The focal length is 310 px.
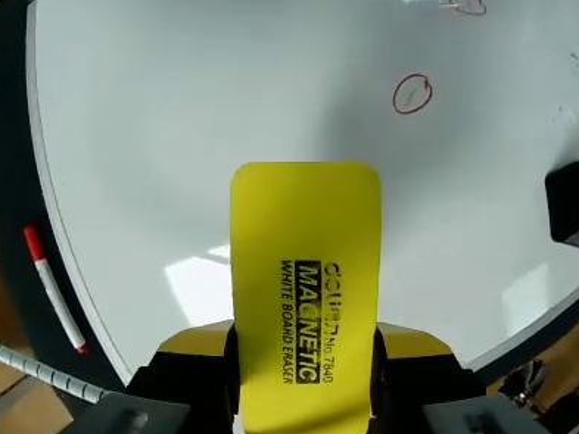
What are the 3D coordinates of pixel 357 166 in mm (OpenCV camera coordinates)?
(20, -15, 90)

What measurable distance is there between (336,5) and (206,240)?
222 mm

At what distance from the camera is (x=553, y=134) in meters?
0.219

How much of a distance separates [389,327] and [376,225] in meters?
0.035

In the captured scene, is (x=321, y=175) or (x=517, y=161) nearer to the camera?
(x=321, y=175)

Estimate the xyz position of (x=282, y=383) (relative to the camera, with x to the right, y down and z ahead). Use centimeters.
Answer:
(-0.3, 5.5, 9.2)

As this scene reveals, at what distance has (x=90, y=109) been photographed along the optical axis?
229mm

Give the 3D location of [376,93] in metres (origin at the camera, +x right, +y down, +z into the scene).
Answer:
(0.067, -0.096, 0.222)

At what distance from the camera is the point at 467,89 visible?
0.218 m

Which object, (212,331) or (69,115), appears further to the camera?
(69,115)

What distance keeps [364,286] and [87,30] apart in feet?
1.081

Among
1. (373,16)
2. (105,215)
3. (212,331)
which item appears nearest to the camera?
(212,331)

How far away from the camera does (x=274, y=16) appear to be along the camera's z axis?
216mm

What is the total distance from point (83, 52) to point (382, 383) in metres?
0.338

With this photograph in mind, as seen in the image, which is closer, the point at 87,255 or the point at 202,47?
the point at 202,47

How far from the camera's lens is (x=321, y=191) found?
91 mm

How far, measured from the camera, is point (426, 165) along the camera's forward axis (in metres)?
0.228

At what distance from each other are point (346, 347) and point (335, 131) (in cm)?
17.4

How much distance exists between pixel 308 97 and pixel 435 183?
0.399ft

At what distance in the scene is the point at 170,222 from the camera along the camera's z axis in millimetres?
239

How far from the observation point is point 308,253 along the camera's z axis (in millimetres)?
91

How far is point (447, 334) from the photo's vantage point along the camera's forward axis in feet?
0.808

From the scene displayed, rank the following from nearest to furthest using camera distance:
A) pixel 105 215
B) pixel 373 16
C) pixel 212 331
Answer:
pixel 212 331, pixel 373 16, pixel 105 215
